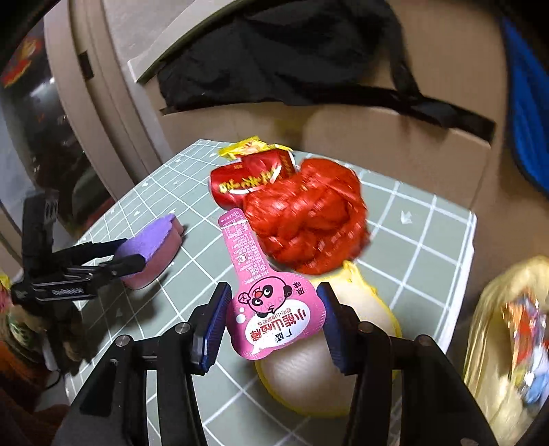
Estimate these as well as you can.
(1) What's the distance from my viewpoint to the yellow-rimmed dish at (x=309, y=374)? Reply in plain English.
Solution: It's 117 mm away.
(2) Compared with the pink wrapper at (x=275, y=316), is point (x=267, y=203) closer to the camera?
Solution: no
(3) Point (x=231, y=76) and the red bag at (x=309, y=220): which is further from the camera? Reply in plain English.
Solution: Point (x=231, y=76) is the more distant one.
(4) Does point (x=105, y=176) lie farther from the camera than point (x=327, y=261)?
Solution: yes
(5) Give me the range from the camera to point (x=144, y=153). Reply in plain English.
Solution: Around 690 mm.
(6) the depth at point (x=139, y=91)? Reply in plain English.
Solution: Close to 541 mm.
